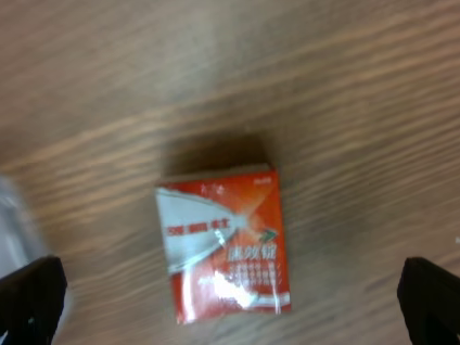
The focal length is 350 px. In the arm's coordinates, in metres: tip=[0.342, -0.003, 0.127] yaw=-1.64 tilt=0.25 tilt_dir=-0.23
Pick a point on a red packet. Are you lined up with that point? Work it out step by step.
Red packet: pixel (219, 207)
Going straight down, the gripper lands at: (220, 176)
Gap right in the image ~ -0.001 m
Gap up in the image ~ -0.018 m
Image right, in the arm's axes = (cos(yaw), sin(yaw)) = (cos(-1.64), sin(-1.64)) = (-0.069, -0.998)
Image up, in the arm's axes = (-sin(yaw), cos(yaw)) = (0.998, -0.069)
Move = gap right * image right + gap up * image up = -0.001 * (-0.069, -0.998) + (-0.018) * (0.998, -0.069) = (-0.018, 0.002) m
Target = tip + move = (0.342, -0.003) + (-0.018, 0.002) = (0.324, -0.001) m
Distance to move = sqrt((-0.018)**2 + 0.002**2) = 0.018 m
Lined up (within 0.02 m)? 0.018 < 0.02, so yes
